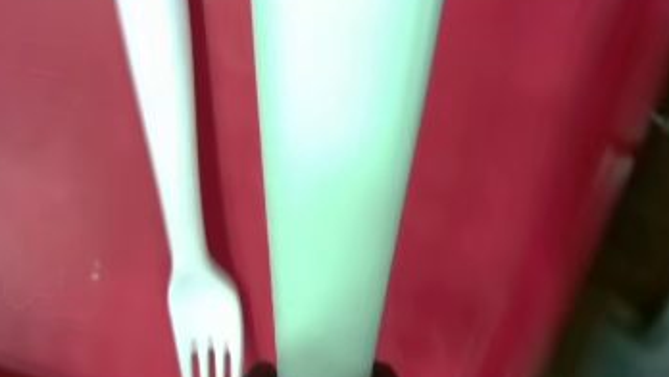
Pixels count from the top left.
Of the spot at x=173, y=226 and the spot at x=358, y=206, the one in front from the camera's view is the spot at x=358, y=206.
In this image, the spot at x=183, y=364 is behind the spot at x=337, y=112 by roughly 0.157m.
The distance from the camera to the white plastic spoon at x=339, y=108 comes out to 0.072m.
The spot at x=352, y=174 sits 0.074m from the camera.
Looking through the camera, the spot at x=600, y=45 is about 0.182m away.
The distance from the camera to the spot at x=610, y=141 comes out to 0.183m.
